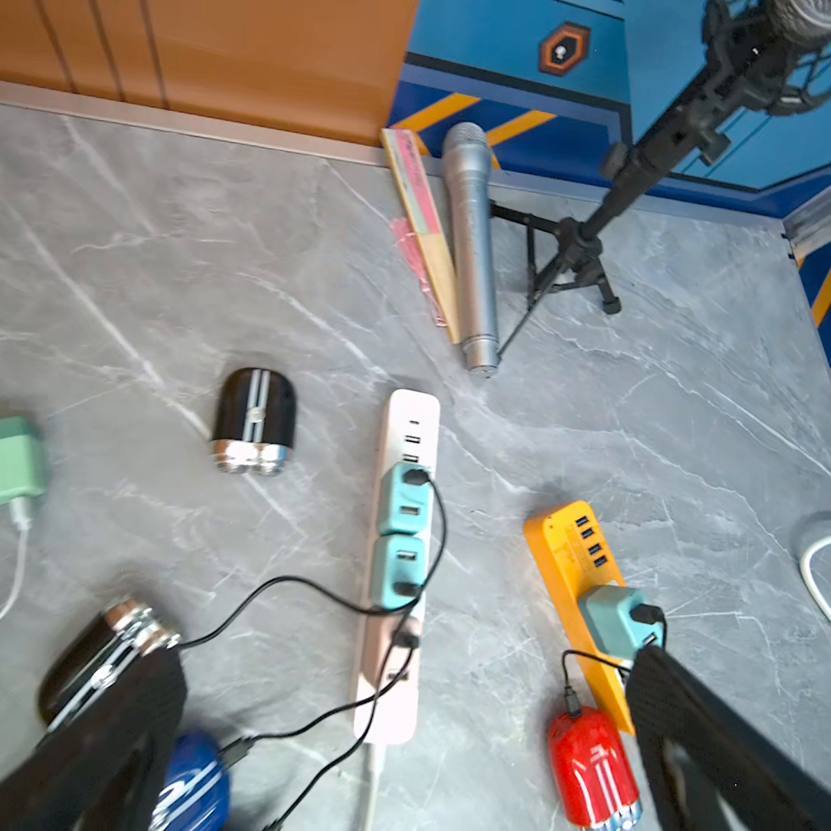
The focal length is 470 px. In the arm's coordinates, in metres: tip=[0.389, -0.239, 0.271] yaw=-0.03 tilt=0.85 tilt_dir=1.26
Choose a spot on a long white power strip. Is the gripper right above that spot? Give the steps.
Long white power strip: at (408, 442)
Where the gripper would land: (300, 611)
Offset right in the picture ≈ 0.070 m
Offset up in the picture ≈ 0.111 m
Picture right, in the arm's axes = (cos(yaw), sin(yaw)) = (cos(-0.03), sin(-0.03)) = (1.000, -0.030)
Picture up, in the arm's axes = (-sin(yaw), cos(yaw)) = (0.030, 1.000)
Move = offset right × picture right + offset up × picture up = 0.070 × (1.000, -0.030) + 0.111 × (0.030, 1.000) = (0.073, 0.109) m
New position = tip + move = (0.389, -0.239) + (0.073, 0.109) = (0.462, -0.130) m
Length of the move = √(0.073² + 0.109²) = 0.131 m
Lined up (within 0.02 m)? 0.131 ≥ 0.02, so no
